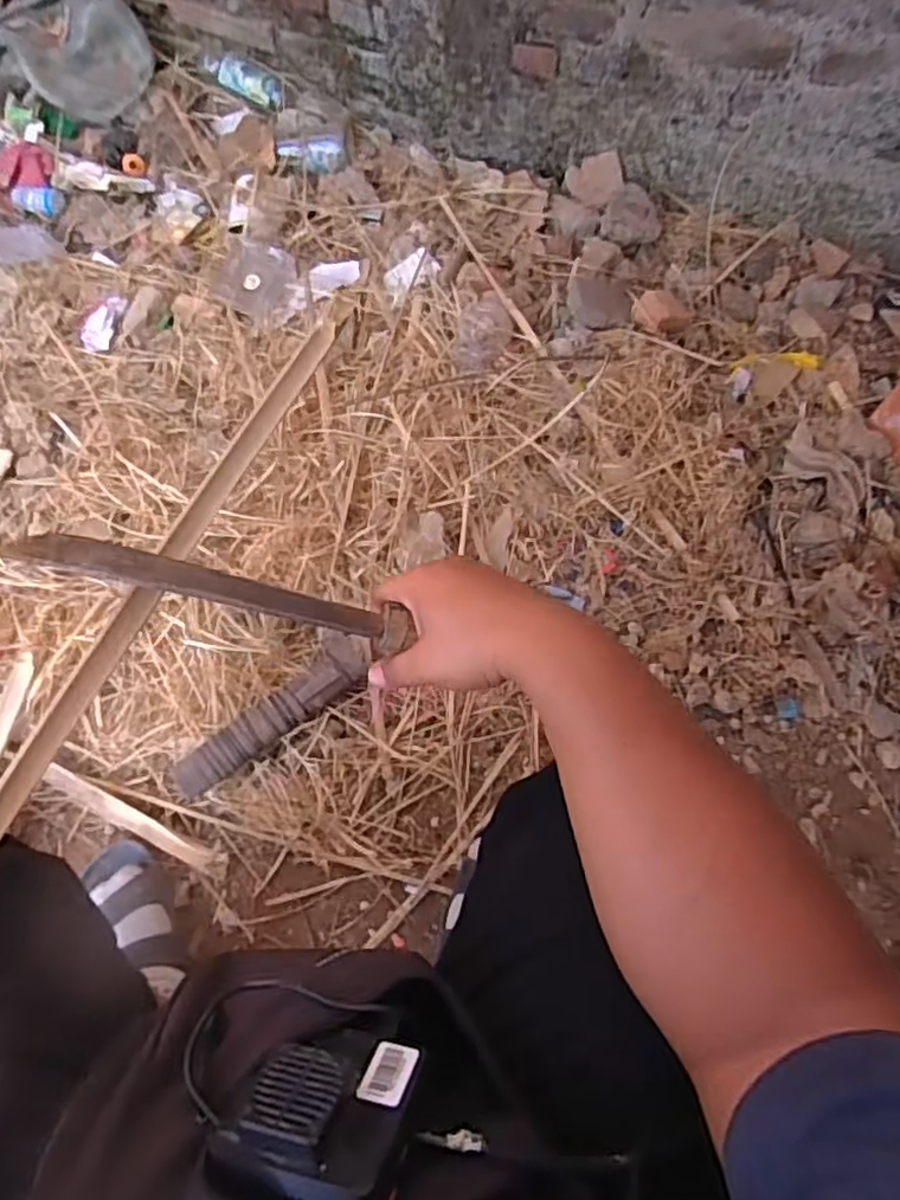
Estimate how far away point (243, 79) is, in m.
1.204
